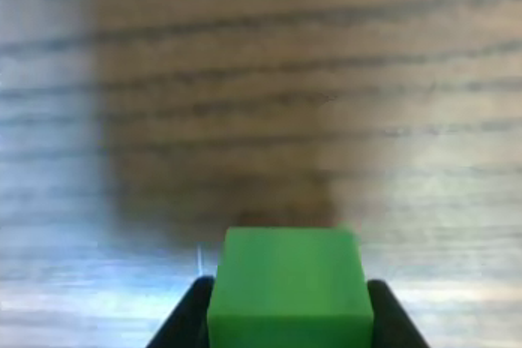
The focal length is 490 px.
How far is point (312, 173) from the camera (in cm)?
11.9
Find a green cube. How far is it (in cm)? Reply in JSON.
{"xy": [291, 309], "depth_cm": 8.0}
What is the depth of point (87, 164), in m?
0.116
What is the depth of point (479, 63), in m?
0.111
